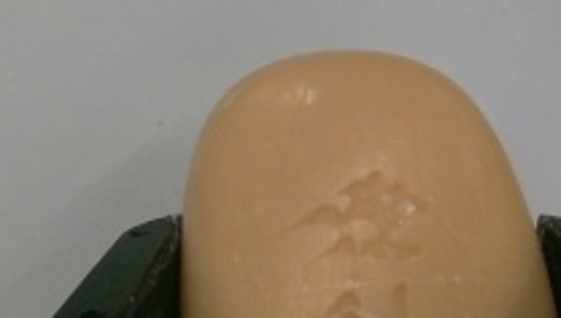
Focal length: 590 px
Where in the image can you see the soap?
(373, 305)

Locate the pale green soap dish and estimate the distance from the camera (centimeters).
This image doesn't seem to have a pale green soap dish in it.

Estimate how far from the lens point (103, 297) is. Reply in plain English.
The depth of point (103, 297) is 7.2 cm.

